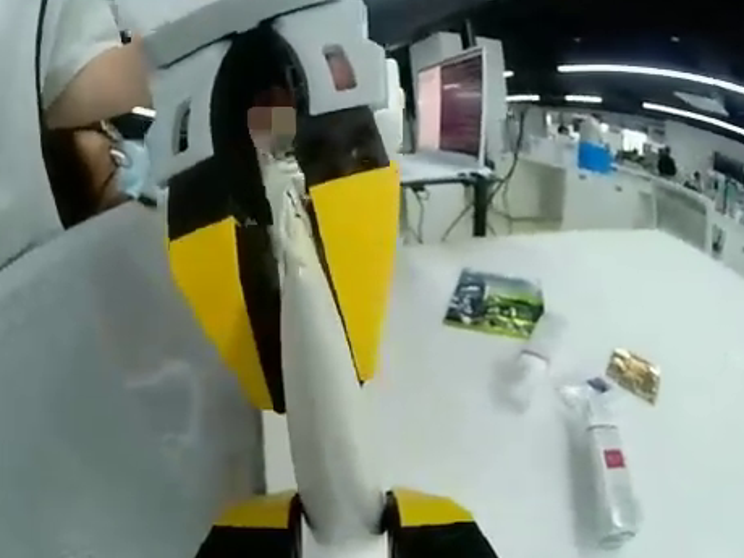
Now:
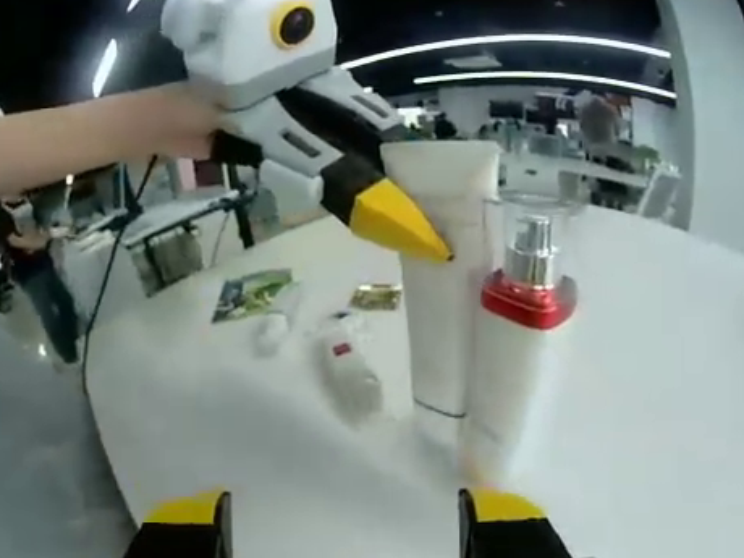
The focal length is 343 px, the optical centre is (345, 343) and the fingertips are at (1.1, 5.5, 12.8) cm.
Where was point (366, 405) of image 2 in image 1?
[617, 541]
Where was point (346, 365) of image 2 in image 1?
[616, 485]
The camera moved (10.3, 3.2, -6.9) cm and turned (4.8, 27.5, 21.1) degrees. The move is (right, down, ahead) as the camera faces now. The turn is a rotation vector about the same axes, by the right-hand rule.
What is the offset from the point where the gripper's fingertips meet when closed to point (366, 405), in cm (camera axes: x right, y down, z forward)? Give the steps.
In image 1: (617, 541)
Lens distortion: too large to triangulate
Depth ≈ 26.3 cm
Right of the camera = (x − centre x) × depth ÷ focal length = (366 − 345) × 26.3 ÷ 343 = 1.6 cm
Down from the camera = (y − centre y) × depth ÷ focal length = (405 − 343) × 26.3 ÷ 343 = 4.8 cm
Offset = (right, down, depth) − fingertips = (1.6, 4.8, 26.3) − (1.1, 5.5, 12.8) = (0.5, -0.7, 13.5) cm
Between the fingers? no
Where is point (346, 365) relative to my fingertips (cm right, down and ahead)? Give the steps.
In image 1: (616, 485)
Lens distortion: too large to triangulate
Depth ≈ 27.2 cm
Right of the camera = (x − centre x) × depth ÷ focal length = (346 − 345) × 27.2 ÷ 343 = 0.1 cm
Down from the camera = (y − centre y) × depth ÷ focal length = (365 − 343) × 27.2 ÷ 343 = 1.7 cm
Offset = (right, down, depth) − fingertips = (0.1, 1.7, 27.2) − (1.1, 5.5, 12.8) = (-1.0, -3.8, 14.4) cm
Between the fingers? no
